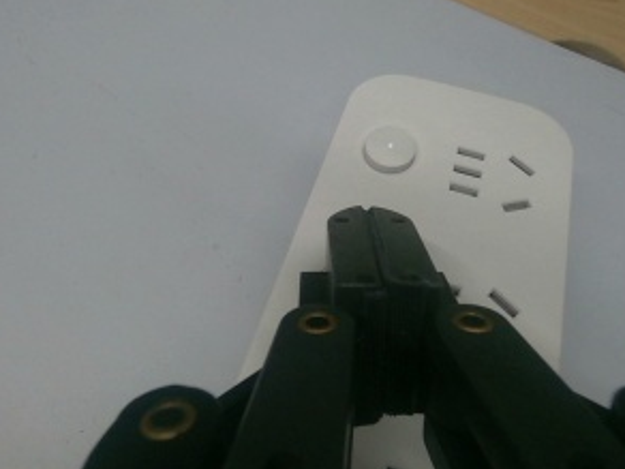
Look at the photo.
Query: How far is the power strip near (504, 176) from the round button near (388, 150)? Use a full sentence.
Result: The segment joining the power strip and the round button has a length of 32mm.
Query: The round button — how wide is it in reality? Use a full sentence.
Result: In reality, the round button is 15mm wide.
